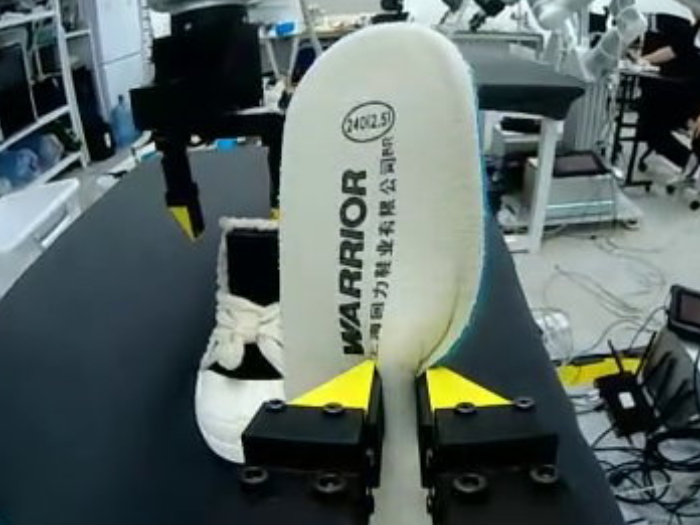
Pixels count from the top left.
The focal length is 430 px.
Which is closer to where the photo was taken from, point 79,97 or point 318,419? Point 318,419
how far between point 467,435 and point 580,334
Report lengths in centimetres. 149 cm
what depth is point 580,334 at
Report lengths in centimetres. 133 cm
